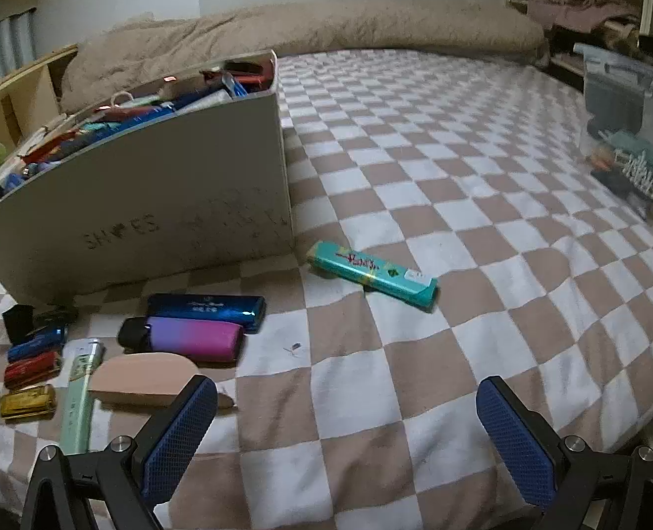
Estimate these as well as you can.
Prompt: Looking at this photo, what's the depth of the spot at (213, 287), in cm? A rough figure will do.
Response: 19 centimetres

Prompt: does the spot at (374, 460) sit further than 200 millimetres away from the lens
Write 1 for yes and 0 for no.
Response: 0

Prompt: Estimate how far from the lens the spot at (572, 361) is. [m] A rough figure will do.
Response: 0.12 metres

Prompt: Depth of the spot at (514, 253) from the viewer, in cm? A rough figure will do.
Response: 19 centimetres

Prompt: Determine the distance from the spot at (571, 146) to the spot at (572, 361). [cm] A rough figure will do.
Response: 45 centimetres

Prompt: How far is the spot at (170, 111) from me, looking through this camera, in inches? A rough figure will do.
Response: 6 inches

